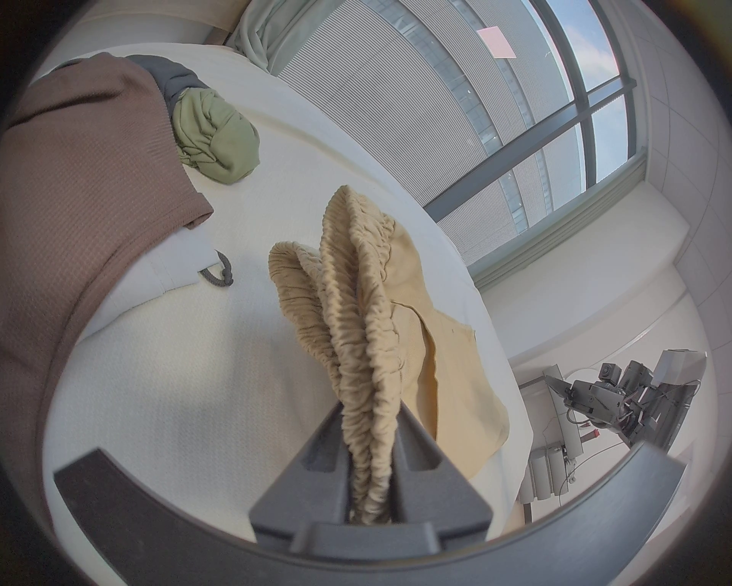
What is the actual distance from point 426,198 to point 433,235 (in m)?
0.67

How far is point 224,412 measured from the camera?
0.08m

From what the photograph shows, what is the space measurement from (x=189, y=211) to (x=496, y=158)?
162.8cm

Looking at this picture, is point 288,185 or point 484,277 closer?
point 288,185

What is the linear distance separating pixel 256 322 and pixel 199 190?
127 millimetres

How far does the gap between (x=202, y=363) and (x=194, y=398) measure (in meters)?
0.02

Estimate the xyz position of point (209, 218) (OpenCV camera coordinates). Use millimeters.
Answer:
(-120, -58, 122)

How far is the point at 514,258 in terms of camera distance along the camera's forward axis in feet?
5.08

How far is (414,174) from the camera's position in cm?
117.9

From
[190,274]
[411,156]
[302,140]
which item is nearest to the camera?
[190,274]

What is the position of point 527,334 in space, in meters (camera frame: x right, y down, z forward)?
(1.533, 0.381, 1.537)

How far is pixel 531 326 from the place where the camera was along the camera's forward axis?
5.002 feet

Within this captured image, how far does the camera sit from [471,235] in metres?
1.51

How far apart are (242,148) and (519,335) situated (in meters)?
2.21

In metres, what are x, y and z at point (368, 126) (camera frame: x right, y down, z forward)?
(0.019, -0.941, 0.906)

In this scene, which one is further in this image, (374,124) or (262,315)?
(374,124)

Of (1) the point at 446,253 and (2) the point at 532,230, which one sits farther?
(2) the point at 532,230

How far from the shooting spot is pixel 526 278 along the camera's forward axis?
1.65 meters

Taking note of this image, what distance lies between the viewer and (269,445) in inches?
3.38

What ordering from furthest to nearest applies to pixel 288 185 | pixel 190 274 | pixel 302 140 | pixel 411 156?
pixel 411 156 > pixel 302 140 > pixel 288 185 > pixel 190 274

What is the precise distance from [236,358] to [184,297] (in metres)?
0.05

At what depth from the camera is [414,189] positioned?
1274 millimetres

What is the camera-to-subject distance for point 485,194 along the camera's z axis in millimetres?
1220
